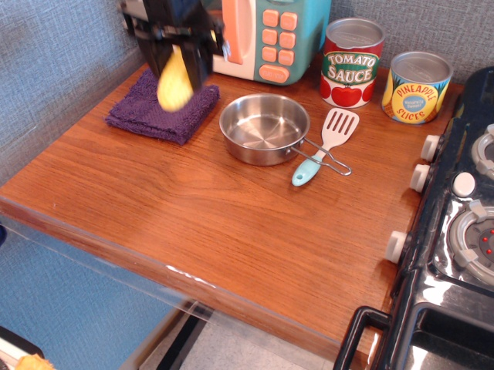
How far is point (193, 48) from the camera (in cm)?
37.8
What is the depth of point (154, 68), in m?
0.422
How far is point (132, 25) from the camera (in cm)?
41.0
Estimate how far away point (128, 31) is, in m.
0.414
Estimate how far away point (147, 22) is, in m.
0.397
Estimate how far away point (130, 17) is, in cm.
40.5
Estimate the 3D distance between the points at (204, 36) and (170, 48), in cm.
5.9
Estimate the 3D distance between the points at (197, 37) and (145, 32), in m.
0.050
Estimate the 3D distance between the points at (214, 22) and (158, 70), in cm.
8.1
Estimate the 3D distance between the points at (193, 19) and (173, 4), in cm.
2.1
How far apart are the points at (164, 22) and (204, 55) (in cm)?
4.1
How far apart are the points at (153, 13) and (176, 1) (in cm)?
2.3
